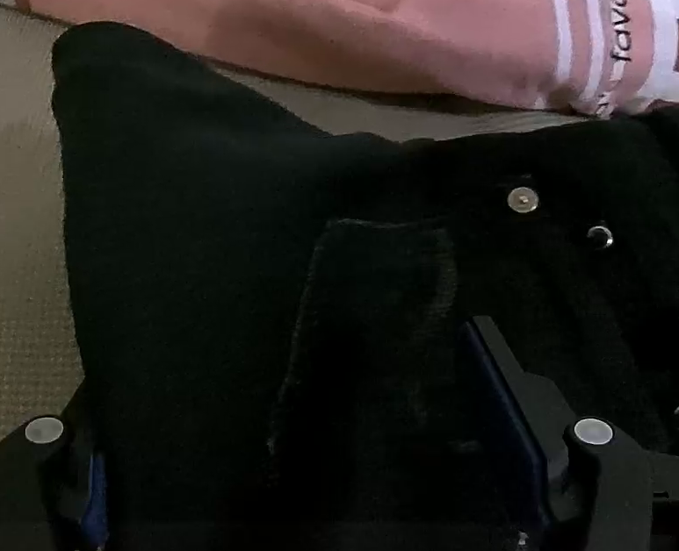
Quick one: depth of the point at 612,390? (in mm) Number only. 131
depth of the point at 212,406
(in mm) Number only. 101
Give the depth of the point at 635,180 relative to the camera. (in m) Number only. 0.156
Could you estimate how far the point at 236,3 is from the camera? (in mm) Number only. 225
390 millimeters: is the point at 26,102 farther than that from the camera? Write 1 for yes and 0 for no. 0
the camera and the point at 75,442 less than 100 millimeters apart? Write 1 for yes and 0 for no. 1
